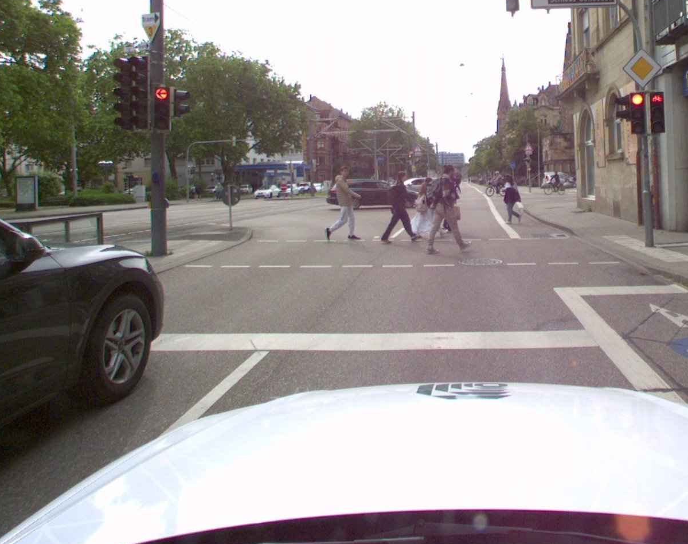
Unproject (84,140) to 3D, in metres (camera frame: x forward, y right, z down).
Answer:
(81.75, -34.00, -18.07)

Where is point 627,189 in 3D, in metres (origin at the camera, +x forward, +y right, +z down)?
(14.47, 8.06, -2.19)

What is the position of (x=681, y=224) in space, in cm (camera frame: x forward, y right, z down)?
(1187, 795, -99)

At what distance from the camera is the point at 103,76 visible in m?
75.9

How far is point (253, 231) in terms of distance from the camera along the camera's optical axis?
17132 millimetres

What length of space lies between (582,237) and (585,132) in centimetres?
958

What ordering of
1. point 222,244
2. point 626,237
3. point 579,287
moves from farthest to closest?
point 222,244 > point 626,237 > point 579,287

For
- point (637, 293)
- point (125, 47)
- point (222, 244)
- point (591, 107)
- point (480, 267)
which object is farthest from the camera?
point (591, 107)

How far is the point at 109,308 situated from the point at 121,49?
8.29 m

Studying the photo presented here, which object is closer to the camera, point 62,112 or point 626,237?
point 626,237

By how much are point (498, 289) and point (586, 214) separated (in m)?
12.5

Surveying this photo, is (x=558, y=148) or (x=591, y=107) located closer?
(x=591, y=107)

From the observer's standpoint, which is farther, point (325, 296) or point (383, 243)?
point (383, 243)

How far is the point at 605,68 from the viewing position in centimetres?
1564

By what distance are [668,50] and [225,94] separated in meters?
68.4

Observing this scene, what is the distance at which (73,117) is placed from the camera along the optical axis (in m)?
44.0

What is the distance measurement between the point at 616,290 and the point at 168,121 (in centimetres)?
852

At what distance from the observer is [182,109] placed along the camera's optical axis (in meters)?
11.4

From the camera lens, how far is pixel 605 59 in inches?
614

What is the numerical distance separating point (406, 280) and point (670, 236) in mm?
7288

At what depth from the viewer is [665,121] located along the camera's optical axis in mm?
11744

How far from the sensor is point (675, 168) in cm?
1174

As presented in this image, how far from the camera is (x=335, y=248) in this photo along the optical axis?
39.5ft
